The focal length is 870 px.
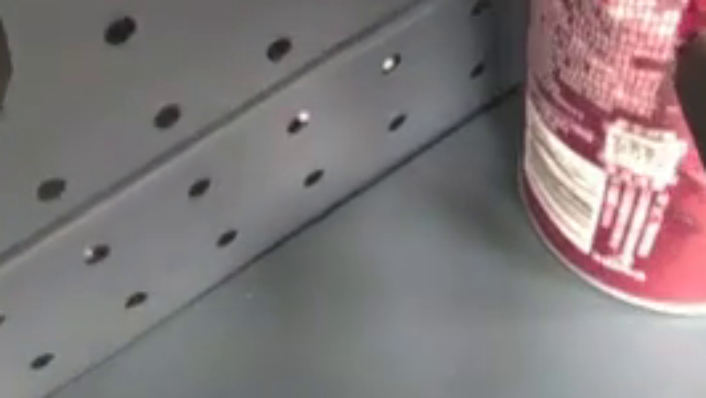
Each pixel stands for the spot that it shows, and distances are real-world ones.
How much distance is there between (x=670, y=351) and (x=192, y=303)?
106mm

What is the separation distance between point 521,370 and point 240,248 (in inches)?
2.64

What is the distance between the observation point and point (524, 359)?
19.6 centimetres

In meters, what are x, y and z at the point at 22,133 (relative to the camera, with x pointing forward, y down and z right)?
(0.137, -0.011, -0.054)

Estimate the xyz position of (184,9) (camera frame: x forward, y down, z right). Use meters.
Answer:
(0.139, -0.031, -0.028)

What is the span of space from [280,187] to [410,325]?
0.043 m

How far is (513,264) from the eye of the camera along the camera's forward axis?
0.207 meters

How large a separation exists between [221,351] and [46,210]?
0.063m

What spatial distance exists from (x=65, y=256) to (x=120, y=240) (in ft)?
0.039

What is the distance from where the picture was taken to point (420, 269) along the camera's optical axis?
20.8cm

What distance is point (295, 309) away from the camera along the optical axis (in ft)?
0.673

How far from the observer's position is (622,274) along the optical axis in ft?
0.623

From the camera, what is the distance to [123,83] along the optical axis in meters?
0.143

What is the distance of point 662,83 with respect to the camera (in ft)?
0.474

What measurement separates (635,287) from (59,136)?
0.404ft

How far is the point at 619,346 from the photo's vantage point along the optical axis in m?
0.196

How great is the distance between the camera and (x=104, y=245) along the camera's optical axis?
173 millimetres

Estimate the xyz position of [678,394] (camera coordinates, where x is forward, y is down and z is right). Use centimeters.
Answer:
(19.1, 4.0, 6.7)
